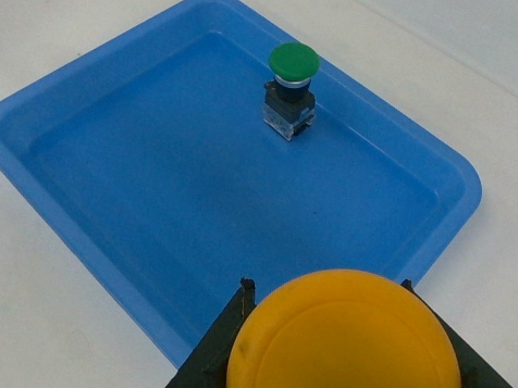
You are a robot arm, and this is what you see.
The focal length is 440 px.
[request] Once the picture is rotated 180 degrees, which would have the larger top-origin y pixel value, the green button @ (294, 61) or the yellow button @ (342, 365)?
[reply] the green button
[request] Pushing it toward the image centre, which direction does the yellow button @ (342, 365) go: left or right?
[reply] left
